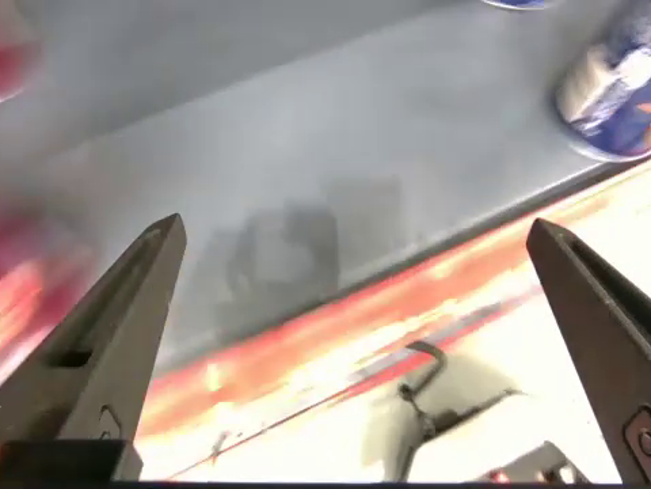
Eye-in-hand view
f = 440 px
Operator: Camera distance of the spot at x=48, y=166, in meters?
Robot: That's 0.26 m.
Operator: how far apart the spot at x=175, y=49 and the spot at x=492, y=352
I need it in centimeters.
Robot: 109 cm or so.
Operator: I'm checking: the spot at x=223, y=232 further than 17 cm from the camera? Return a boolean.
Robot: true
